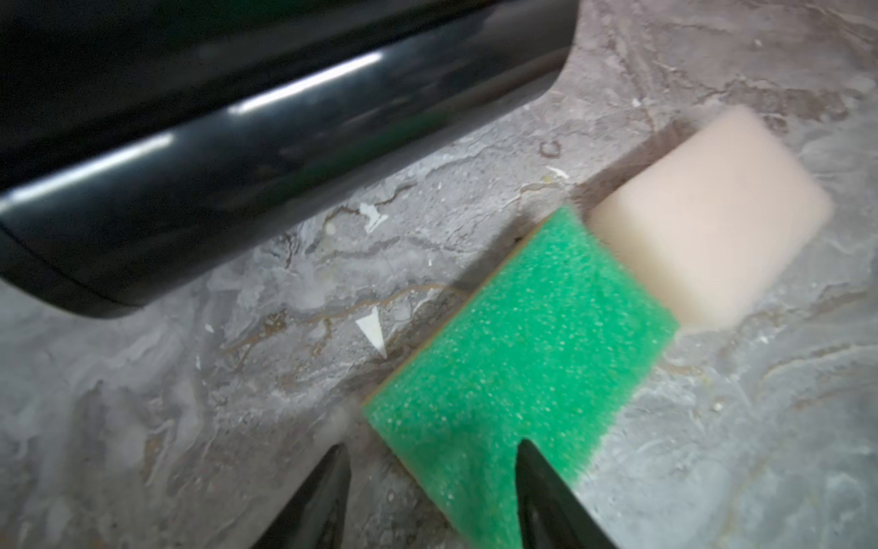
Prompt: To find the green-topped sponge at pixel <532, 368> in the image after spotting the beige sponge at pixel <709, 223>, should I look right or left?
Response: left

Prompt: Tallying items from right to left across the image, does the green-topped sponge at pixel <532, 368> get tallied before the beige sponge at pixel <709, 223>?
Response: no

